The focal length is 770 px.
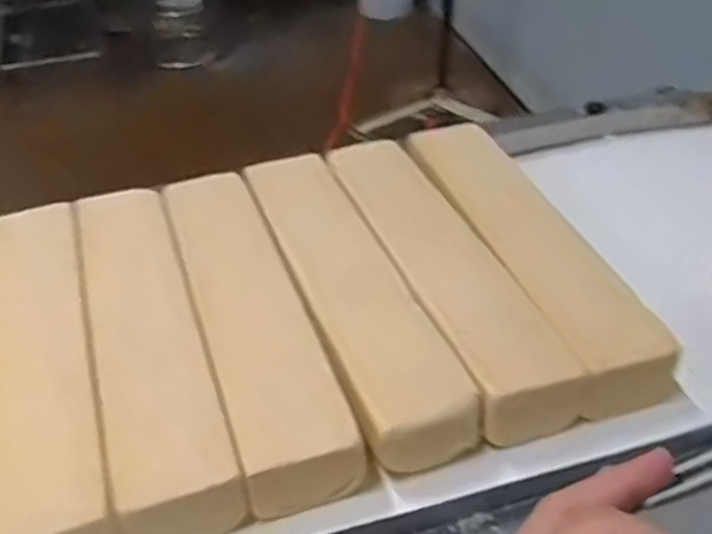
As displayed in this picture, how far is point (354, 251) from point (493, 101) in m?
2.024

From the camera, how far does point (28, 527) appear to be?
0.430m

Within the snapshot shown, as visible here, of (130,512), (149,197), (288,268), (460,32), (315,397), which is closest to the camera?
(130,512)

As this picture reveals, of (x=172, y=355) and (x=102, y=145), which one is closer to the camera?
(x=172, y=355)

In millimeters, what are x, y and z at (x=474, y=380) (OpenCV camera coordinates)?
(78, 75, 503)

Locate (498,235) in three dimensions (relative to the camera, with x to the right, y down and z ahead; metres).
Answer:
(0.115, -0.025, 0.625)

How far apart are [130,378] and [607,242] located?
55.5 centimetres

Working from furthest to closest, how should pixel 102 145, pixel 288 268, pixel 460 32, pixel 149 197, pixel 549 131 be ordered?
pixel 102 145
pixel 460 32
pixel 549 131
pixel 149 197
pixel 288 268

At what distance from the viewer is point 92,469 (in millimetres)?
458

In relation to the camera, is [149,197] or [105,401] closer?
[105,401]

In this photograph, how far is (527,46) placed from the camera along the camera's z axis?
2.309 m

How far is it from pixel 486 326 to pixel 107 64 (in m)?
2.497

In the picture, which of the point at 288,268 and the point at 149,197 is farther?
the point at 149,197

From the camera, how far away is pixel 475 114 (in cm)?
241.6

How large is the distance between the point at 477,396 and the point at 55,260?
0.351 m

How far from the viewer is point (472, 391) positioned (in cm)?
49.6

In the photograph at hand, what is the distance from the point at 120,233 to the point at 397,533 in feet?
1.123

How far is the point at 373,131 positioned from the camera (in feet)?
7.619

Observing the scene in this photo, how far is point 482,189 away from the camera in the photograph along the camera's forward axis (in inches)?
26.60

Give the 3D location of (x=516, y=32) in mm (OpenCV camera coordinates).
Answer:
(472, -687, 2295)

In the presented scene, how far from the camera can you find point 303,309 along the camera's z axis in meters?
0.567

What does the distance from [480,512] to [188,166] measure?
257.5cm

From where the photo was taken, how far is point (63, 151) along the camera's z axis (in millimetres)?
2691
